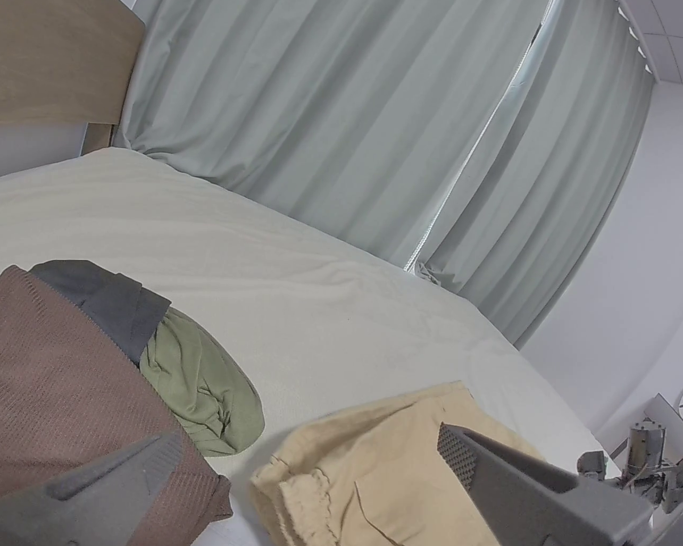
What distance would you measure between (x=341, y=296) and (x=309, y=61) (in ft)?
2.932

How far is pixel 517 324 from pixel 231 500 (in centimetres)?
220.5

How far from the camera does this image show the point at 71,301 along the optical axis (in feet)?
0.510

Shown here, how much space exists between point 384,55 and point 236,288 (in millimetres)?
1090

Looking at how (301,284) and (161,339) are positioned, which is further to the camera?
(301,284)

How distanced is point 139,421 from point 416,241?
1371mm

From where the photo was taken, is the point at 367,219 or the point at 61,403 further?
the point at 367,219

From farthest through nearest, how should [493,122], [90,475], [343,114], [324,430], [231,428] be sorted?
[493,122], [343,114], [324,430], [231,428], [90,475]

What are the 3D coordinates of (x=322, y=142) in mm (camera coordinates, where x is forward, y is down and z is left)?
(1056, -526, 68)

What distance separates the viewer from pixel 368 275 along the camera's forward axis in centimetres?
92.3

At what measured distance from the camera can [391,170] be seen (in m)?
1.180

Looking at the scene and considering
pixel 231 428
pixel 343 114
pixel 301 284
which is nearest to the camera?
pixel 231 428

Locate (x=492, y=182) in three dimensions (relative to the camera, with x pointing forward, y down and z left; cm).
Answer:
(130.3, -46.4, -77.2)

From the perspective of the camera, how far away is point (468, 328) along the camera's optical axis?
1027 millimetres

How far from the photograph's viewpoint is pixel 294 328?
0.405 metres

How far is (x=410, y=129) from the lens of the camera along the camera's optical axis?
3.637 feet

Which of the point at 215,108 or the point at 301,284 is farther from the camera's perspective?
the point at 215,108

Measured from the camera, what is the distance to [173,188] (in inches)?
26.95

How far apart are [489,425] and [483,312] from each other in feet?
4.923

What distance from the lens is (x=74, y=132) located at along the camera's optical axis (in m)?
0.545

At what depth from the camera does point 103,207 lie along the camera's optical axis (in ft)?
1.260

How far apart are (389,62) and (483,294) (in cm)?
140.9

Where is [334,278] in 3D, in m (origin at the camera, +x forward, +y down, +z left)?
(0.695, 0.014, 0.016)
